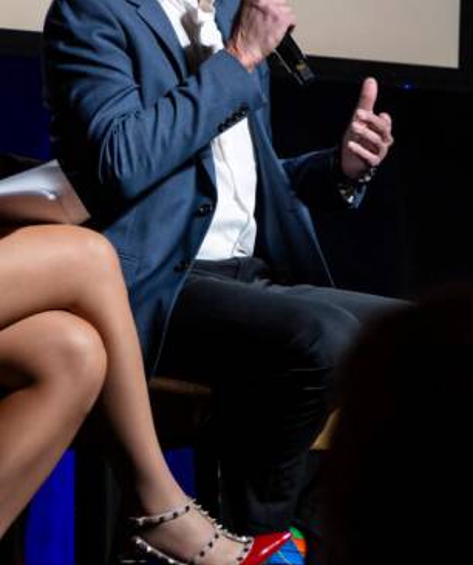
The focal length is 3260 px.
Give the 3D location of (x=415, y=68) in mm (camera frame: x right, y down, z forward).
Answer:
(378, -453, 6915)

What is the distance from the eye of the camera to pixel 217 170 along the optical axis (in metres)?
5.04

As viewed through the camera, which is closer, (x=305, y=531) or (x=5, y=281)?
(x=5, y=281)

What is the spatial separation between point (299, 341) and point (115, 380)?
0.47 metres

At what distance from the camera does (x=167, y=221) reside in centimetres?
470

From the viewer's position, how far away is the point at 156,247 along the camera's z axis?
15.3 ft

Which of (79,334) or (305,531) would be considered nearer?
(79,334)

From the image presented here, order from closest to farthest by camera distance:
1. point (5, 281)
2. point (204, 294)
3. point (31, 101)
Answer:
point (5, 281) → point (204, 294) → point (31, 101)

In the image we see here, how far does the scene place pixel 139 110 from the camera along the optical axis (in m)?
4.65

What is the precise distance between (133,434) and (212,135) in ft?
2.18

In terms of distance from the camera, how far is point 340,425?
4.28 ft

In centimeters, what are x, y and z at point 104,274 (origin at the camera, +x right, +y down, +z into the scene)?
(-16, -1, 401)

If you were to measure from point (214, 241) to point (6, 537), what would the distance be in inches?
28.5

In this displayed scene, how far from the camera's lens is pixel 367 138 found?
197 inches

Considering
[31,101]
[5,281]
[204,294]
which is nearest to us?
[5,281]

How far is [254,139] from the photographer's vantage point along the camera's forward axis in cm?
519

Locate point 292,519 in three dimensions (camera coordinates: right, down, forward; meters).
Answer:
(0.09, 0.36, 4.98)

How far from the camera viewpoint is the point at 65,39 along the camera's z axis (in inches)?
190

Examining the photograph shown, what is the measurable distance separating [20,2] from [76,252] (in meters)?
2.21

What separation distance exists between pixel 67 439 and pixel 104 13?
101 cm

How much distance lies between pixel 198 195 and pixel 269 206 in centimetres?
37

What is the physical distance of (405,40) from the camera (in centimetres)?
691

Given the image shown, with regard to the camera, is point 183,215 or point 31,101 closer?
point 183,215
